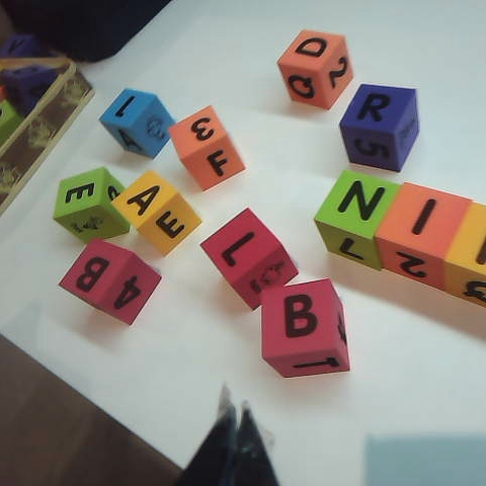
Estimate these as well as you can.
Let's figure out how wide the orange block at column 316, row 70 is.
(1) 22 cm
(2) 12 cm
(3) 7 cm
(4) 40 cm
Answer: 3
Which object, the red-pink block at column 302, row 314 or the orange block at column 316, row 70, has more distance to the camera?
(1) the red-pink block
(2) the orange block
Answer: 2
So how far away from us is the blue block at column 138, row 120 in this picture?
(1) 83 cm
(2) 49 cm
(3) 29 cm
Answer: 2
